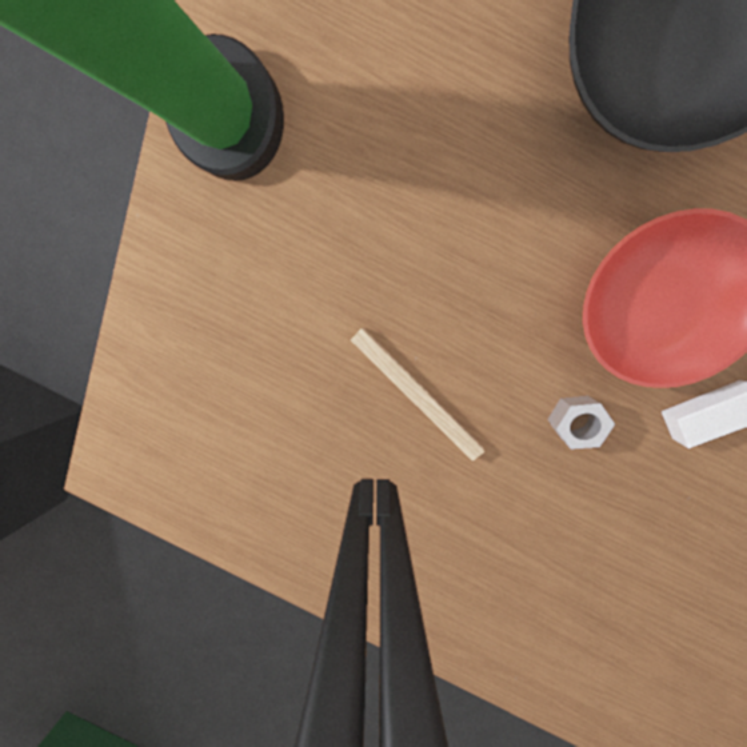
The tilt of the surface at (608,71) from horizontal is 2°.
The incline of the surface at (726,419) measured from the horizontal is 0°.
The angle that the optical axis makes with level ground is 73°.
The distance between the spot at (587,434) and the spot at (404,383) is 6 inches.
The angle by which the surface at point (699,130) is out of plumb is 41°.
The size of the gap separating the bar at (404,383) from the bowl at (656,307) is 5 inches.
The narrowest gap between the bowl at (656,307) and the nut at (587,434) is 1 inch.
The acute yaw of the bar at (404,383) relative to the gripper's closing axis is 44°.
